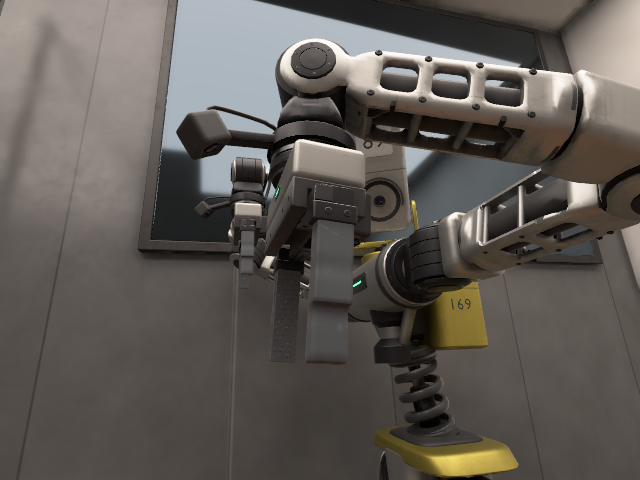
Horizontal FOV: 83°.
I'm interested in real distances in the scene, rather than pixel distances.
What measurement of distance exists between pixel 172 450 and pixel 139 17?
133.1 cm

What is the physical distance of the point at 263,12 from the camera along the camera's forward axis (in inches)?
52.39

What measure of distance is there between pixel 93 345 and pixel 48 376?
0.360 ft

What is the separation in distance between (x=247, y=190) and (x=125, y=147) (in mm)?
616

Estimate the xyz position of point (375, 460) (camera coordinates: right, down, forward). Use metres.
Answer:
(0.149, 0.591, 0.974)

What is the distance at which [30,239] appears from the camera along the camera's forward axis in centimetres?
94.3

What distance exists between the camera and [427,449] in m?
0.597

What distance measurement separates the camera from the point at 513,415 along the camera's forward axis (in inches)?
43.50

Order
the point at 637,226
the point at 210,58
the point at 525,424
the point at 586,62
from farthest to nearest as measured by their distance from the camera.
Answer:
1. the point at 586,62
2. the point at 637,226
3. the point at 210,58
4. the point at 525,424

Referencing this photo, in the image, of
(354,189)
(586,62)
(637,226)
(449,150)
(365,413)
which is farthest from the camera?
(586,62)

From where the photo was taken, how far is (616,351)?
126.6cm

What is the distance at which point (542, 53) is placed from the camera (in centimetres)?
163.5

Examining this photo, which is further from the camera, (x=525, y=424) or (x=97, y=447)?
(x=525, y=424)

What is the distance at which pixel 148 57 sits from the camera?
1.190 meters

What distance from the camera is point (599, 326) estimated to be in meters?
1.281

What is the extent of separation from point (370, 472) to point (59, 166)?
3.909 feet

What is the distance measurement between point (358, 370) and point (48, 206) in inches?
37.81

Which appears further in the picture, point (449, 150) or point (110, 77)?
point (110, 77)

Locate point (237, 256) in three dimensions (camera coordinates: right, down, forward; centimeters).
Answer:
(-20.7, 4.1, 91.2)

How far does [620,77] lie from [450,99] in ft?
5.672

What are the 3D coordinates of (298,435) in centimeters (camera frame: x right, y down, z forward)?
(-5.6, 51.0, 94.9)

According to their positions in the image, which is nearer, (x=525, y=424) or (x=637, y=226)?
(x=525, y=424)

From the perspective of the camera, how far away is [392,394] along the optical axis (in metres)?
1.039
